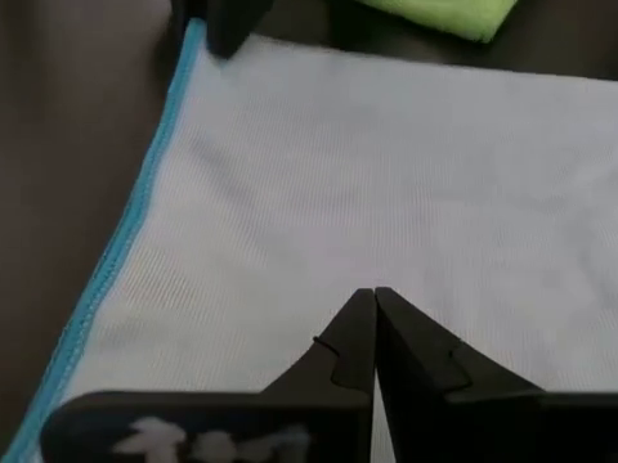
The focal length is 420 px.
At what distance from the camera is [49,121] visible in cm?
19.1

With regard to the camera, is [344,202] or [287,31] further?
[287,31]

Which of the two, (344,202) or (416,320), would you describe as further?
(344,202)

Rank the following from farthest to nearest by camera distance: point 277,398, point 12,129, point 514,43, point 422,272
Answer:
point 514,43 > point 12,129 > point 422,272 > point 277,398

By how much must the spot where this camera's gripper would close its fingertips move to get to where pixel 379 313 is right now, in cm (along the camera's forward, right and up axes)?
(-2.0, -0.2, 0.2)

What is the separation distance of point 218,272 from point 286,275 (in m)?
0.023

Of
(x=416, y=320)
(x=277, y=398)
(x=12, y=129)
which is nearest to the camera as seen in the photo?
(x=277, y=398)

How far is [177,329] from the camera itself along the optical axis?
13.1 centimetres

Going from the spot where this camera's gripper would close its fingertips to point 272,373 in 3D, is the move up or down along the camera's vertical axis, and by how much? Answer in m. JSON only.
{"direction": "down", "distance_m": 0.023}

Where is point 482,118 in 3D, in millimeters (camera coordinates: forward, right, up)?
(187, 79, 52)

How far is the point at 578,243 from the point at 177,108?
0.573 feet

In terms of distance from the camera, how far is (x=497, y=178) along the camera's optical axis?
0.543 feet

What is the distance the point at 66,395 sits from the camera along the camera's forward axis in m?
0.121

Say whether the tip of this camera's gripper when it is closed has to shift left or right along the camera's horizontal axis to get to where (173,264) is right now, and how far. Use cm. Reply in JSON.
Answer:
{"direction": "left", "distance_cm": 6.3}

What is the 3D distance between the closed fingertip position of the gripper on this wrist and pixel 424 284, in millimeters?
37

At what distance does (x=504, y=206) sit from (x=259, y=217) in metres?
0.093

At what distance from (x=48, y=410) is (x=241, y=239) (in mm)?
75

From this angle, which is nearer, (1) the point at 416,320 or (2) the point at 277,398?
(2) the point at 277,398

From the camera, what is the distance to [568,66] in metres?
0.210

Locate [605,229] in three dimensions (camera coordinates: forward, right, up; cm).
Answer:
(14.9, 11.1, 0.1)

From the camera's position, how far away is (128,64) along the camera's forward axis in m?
0.216

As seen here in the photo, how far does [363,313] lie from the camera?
0.285 feet

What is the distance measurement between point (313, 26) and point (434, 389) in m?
0.224

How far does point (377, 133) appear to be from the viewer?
18.3 centimetres

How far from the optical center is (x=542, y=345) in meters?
0.122

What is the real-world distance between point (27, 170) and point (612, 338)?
22.0cm

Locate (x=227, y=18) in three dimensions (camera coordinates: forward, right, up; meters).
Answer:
(0.187, -0.036, 0.094)
